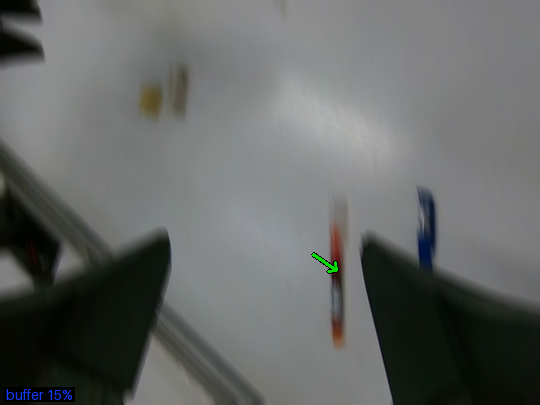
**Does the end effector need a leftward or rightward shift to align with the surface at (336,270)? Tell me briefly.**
right

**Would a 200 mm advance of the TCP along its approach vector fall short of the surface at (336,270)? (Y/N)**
N

